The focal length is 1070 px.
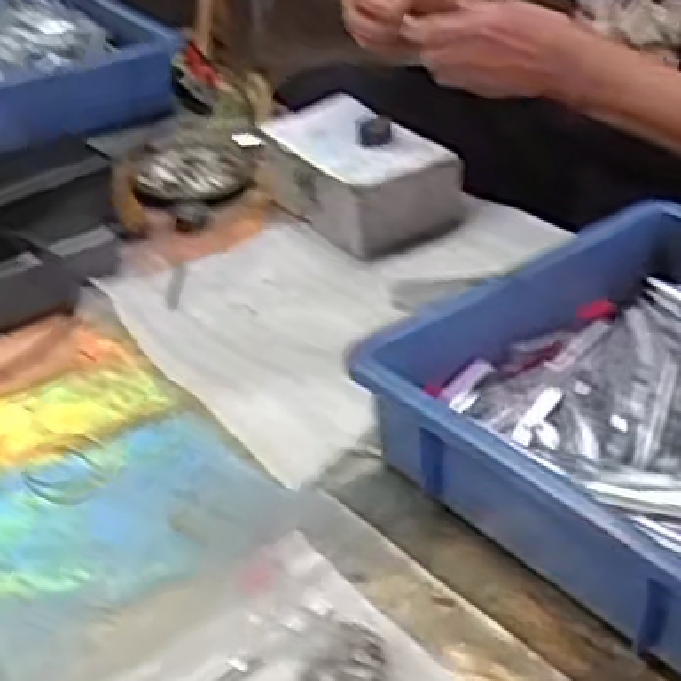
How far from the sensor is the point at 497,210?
86.0 cm

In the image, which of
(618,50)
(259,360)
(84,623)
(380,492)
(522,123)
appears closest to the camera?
(84,623)

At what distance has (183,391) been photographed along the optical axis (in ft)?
2.25

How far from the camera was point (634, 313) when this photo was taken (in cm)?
72.0

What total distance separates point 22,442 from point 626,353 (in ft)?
1.25

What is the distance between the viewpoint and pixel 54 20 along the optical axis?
118.0 centimetres

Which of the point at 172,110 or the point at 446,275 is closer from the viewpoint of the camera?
the point at 446,275

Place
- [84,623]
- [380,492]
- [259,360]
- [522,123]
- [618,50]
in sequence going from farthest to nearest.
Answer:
[522,123]
[618,50]
[259,360]
[380,492]
[84,623]

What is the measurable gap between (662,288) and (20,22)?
2.571ft

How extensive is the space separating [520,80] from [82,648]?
535 mm

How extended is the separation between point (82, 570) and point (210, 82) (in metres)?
0.68

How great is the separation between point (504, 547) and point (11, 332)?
1.292 ft

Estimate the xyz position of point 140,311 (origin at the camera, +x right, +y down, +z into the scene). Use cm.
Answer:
(-14.2, -2.1, 76.1)

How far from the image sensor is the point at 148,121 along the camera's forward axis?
1070 mm

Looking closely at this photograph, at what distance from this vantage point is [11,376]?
71.7 cm

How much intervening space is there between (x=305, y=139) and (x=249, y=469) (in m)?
0.34

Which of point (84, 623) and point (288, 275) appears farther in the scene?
point (288, 275)

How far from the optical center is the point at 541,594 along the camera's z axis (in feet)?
1.79

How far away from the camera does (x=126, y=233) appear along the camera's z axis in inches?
34.09

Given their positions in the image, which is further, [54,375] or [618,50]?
[618,50]

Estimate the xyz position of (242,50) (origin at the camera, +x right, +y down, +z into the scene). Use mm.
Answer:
(-241, -707, 2671)

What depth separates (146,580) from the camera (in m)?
0.56

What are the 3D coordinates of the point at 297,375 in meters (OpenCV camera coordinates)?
(-0.028, 0.023, 0.702)
